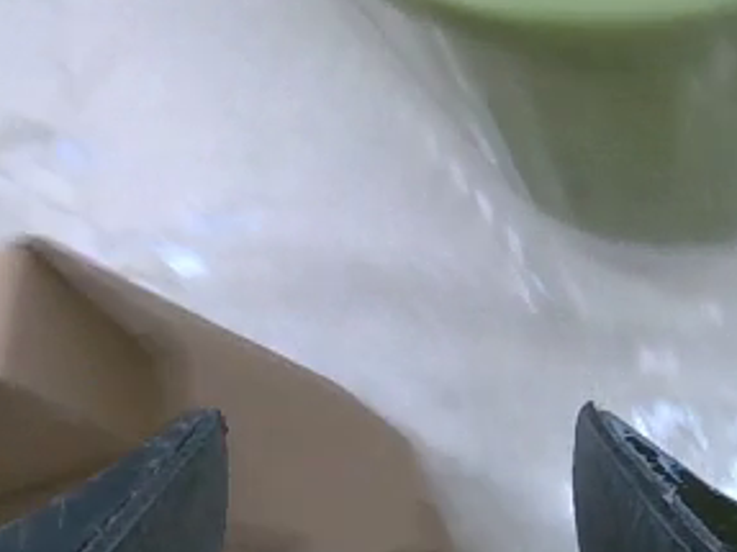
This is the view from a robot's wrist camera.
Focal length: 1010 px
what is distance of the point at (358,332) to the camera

33.8 centimeters

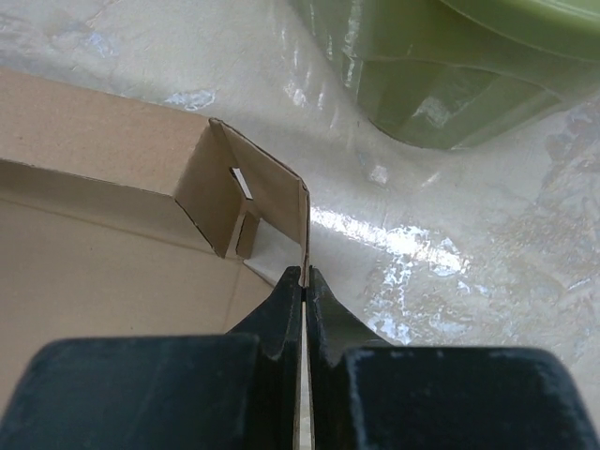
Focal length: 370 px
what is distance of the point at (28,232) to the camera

23.6 centimeters

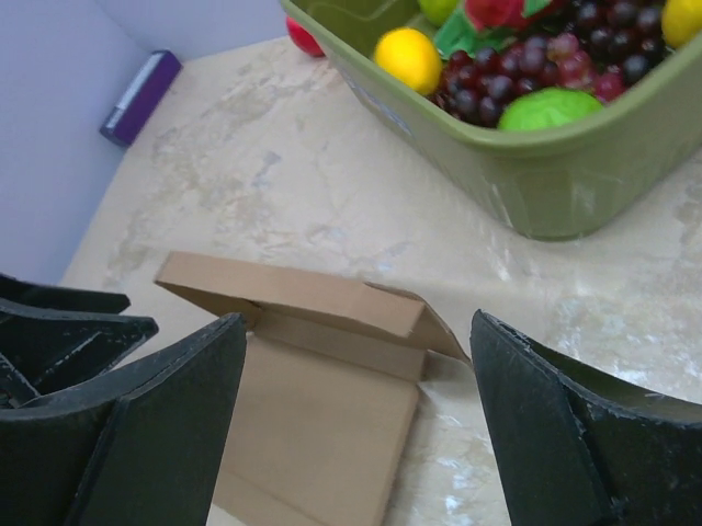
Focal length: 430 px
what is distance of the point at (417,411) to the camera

35.8 centimeters

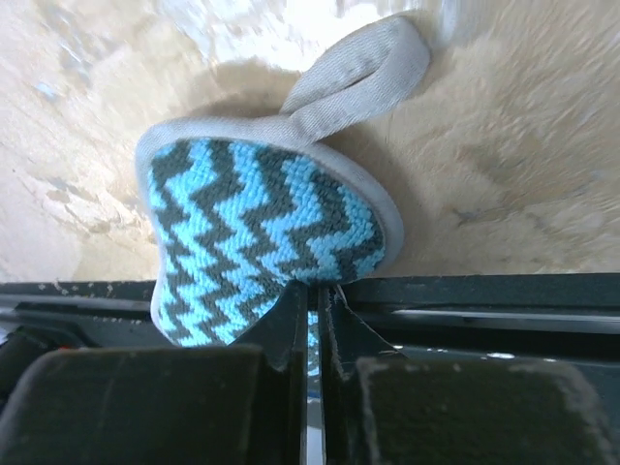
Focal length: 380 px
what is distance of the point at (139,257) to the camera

21.3 centimeters

